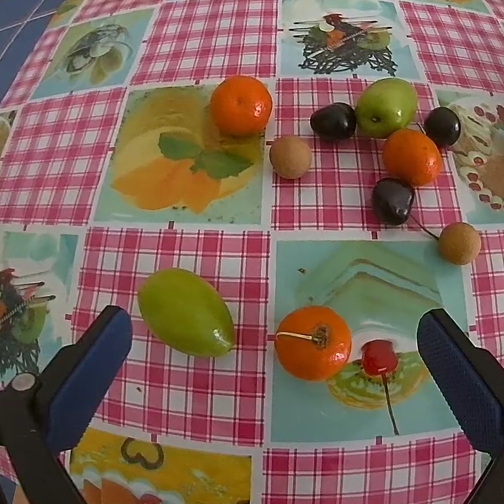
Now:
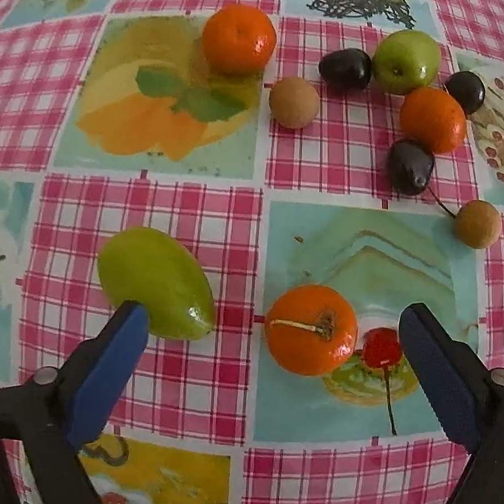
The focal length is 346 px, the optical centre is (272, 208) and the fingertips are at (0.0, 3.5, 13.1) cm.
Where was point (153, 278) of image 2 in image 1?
[183, 308]
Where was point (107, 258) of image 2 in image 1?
[144, 294]
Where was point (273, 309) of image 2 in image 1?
[279, 327]
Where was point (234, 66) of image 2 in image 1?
[239, 130]
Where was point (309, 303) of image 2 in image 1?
[307, 319]
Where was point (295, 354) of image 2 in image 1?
[299, 363]
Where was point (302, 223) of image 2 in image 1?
[304, 257]
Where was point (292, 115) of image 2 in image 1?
[288, 169]
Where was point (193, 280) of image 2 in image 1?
[215, 308]
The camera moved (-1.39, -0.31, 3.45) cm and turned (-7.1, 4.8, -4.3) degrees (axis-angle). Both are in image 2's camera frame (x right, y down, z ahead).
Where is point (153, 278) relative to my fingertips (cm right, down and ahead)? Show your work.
In image 1: (183, 308)
Lens distortion: too large to triangulate
Estimated depth: about 12.1 cm
Right of the camera: about -4.4 cm
Down from the camera: about 2.6 cm
From the fingertips = (right, down, depth) - fingertips = (-4.4, 2.6, 12.1) - (0.0, 3.5, 13.1) = (-4.4, -0.9, -1.0) cm
Would closing now pinch that exact spot? maybe
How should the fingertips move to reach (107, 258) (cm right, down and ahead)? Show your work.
In image 1: (144, 294)
Lens distortion: too large to triangulate
Estimated depth: about 12.4 cm
Right of the camera: about -6.5 cm
Down from the camera: about 2.0 cm
From the fingertips = (right, down, depth) - fingertips = (-6.5, 2.0, 12.4) - (0.0, 3.5, 13.1) = (-6.5, -1.5, -0.7) cm
Would closing now pinch that exact spot? no
